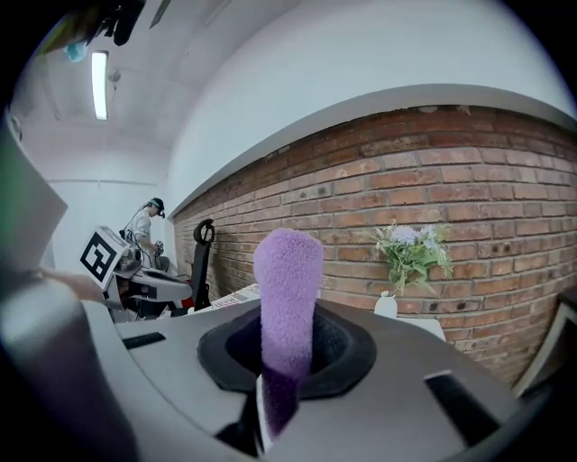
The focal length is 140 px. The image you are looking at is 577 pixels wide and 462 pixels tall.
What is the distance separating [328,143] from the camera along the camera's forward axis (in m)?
0.473

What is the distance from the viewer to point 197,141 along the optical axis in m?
0.935

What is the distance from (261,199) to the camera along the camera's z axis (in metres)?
0.702

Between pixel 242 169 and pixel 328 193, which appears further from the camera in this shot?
pixel 242 169

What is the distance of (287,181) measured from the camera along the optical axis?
1.961 ft

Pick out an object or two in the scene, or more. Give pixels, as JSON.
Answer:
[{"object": "cloth", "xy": [286, 299]}]

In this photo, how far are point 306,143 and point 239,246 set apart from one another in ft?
2.266

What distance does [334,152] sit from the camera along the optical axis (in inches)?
18.33

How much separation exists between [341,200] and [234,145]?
58.1 cm

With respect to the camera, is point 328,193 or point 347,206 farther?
point 328,193

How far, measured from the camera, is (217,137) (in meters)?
0.710

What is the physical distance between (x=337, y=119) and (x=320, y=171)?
20.2 cm

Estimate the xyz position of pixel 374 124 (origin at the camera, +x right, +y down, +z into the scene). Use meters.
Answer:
(0.300, -0.380, 0.365)

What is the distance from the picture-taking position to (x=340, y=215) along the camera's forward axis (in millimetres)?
468

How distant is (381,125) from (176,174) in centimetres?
219.6

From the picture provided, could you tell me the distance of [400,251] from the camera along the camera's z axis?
27.2 cm

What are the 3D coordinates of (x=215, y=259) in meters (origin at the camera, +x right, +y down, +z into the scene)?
(-0.629, 0.243, 1.053)

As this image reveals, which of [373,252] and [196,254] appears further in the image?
[196,254]
